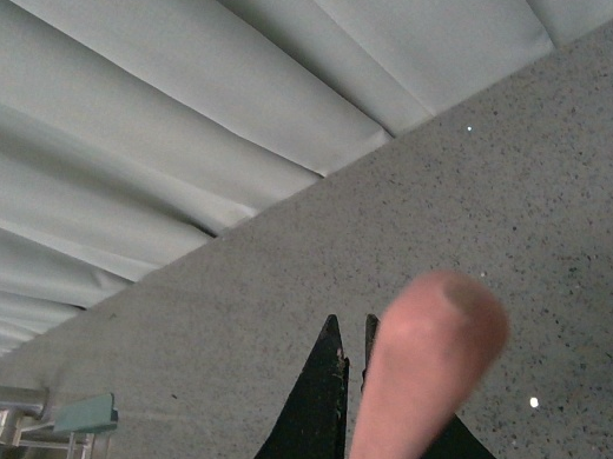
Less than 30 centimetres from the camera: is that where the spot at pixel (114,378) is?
no
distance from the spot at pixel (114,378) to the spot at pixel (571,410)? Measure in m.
around 0.567 metres
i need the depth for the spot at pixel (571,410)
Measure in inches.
around 9.8 inches
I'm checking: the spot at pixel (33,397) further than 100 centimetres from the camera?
no
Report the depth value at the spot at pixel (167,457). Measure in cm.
around 49.0 centimetres
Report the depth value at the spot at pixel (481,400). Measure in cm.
around 28.4 centimetres
